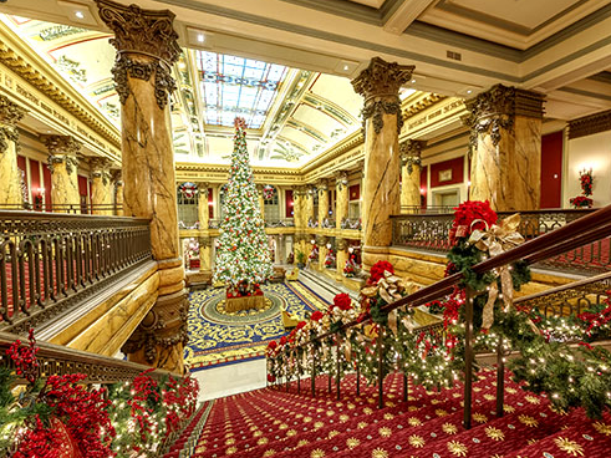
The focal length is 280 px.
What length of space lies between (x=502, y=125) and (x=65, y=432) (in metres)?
8.85

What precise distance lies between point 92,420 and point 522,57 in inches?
389

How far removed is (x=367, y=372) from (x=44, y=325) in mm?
2877

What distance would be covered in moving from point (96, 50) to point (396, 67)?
8190 millimetres

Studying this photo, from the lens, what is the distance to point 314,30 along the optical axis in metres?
5.45

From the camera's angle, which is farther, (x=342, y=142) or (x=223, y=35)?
(x=342, y=142)

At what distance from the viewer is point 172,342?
470 cm

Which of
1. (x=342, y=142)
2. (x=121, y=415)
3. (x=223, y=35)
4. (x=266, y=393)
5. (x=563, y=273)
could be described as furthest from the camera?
(x=342, y=142)

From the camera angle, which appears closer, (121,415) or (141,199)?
(121,415)

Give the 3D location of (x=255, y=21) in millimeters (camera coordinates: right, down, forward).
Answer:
(-888, -3743, 5088)

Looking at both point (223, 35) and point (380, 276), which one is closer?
point (380, 276)

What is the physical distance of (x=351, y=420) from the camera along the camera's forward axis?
2.22 meters

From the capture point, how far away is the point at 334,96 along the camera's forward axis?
36.6 ft

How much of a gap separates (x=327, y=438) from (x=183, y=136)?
16511 millimetres

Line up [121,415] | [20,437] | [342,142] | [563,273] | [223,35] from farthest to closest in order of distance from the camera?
[342,142] → [223,35] → [563,273] → [121,415] → [20,437]

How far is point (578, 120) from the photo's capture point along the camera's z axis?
335 inches

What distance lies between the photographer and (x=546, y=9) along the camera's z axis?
223 inches

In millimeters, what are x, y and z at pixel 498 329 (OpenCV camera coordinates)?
(1140, 591, 1634)

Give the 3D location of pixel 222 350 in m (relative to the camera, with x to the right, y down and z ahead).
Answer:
(-2.73, 4.01, 9.36)

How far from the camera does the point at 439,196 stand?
1277cm

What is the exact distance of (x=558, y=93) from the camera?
7280 millimetres

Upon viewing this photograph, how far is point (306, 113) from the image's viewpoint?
1337 cm

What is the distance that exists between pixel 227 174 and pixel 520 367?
1853cm
